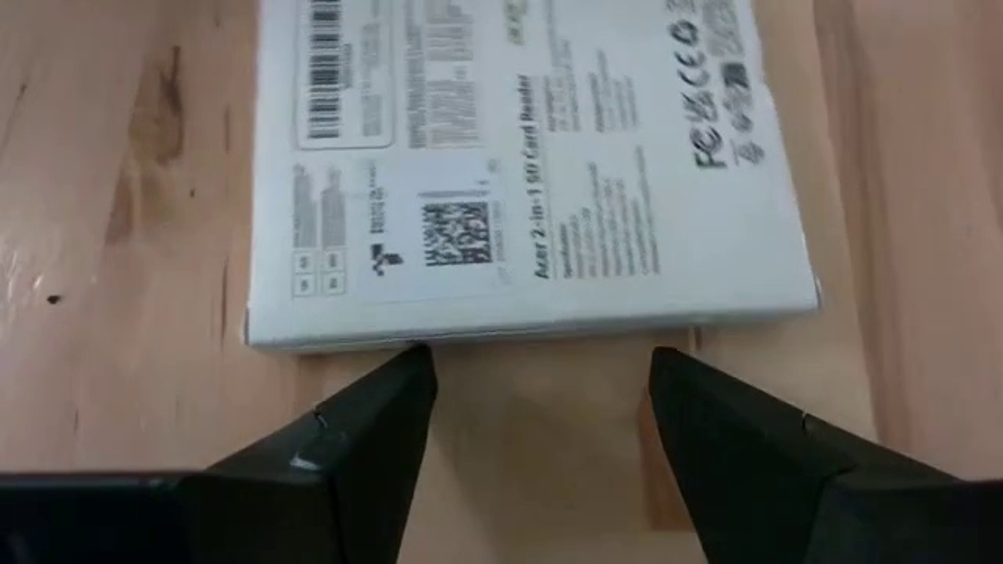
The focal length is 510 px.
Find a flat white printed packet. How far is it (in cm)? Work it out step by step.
Location: (525, 173)
Opposite edges: (254, 174), (789, 174)
Span in pixels = 789 - 254 = 535 px
Actual span ~ 10.7 cm
Depth = focal length * actual span / span in pixels = 510 * 10.7 / 535 = 10.2 cm
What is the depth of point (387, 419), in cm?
7.7
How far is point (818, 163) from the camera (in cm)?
12.4
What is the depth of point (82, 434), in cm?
9.8
